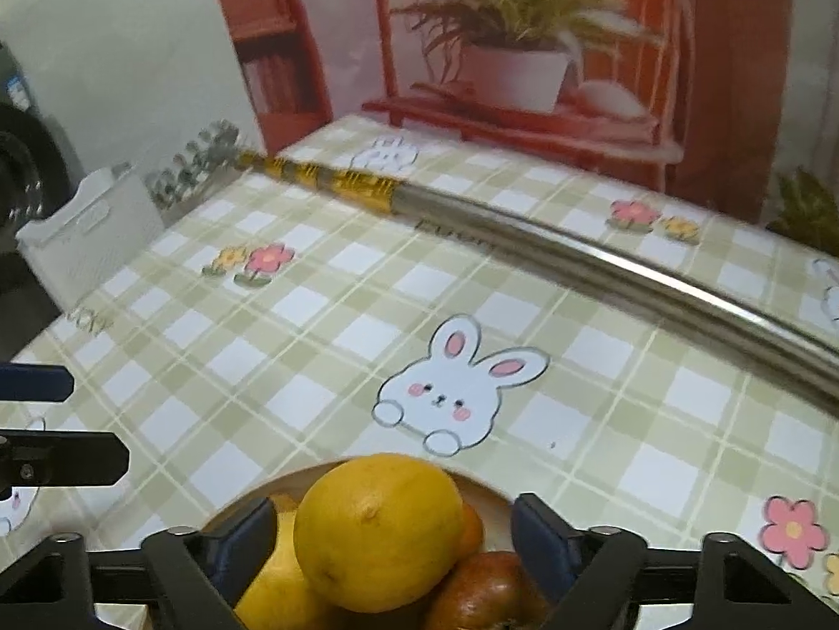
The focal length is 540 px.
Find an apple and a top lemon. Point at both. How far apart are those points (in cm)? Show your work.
Apple: pixel (488, 606), depth ≈ 16.6 cm
Top lemon: pixel (377, 535), depth ≈ 16.3 cm
Offset in the image plane ≈ 4.6 cm
Depth offset = 16.6 - 16.3 = 0.3 cm
Distance = sqrt(offset in the image plane^2 + depth offset^2) = sqrt(4.6^2 + 0.3^2) = 4.6 cm
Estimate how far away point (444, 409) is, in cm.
30.4
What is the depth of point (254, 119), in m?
0.907
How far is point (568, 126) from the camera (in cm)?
60.4
